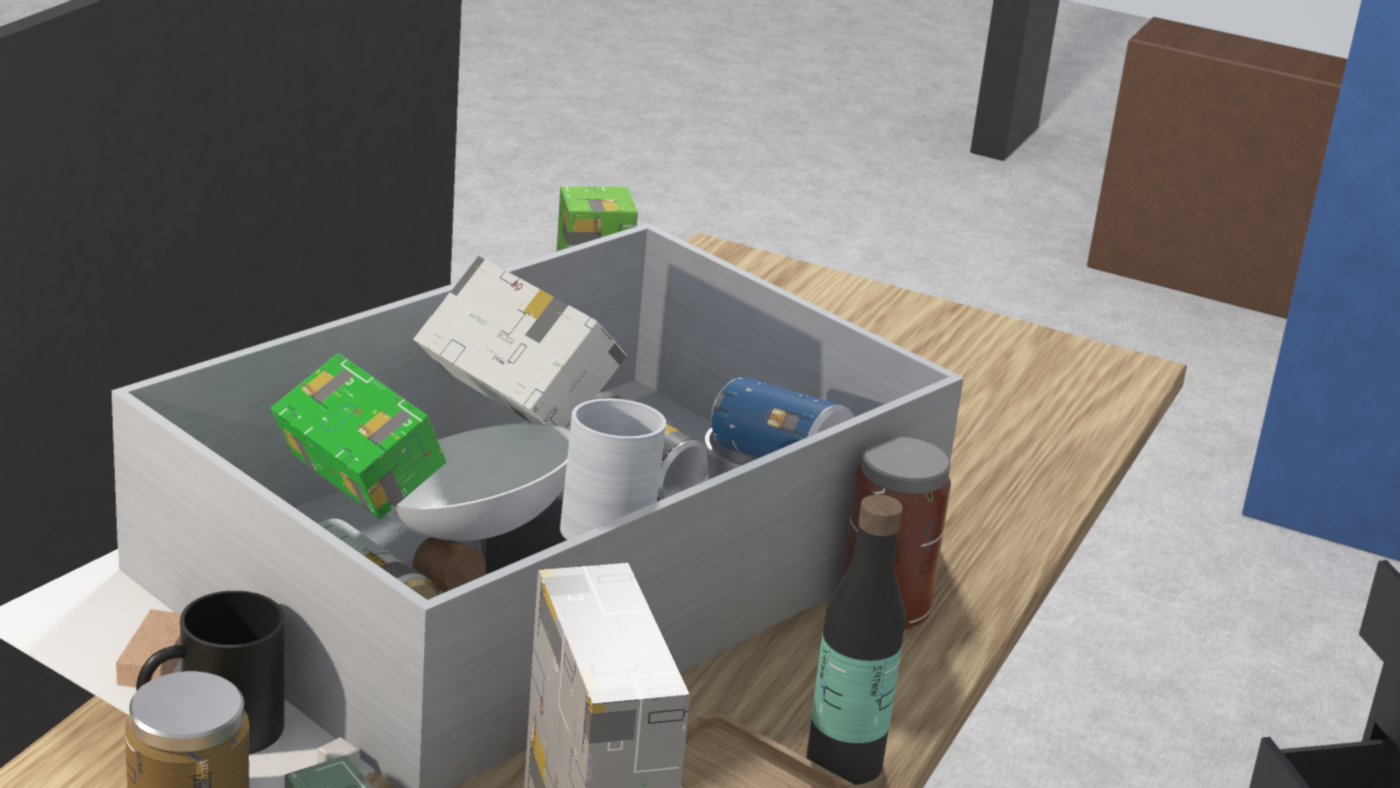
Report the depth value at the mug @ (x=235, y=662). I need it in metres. 1.63
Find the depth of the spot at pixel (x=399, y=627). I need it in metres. 1.59
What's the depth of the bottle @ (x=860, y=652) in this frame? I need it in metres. 1.65
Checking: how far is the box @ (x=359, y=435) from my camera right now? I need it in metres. 1.77
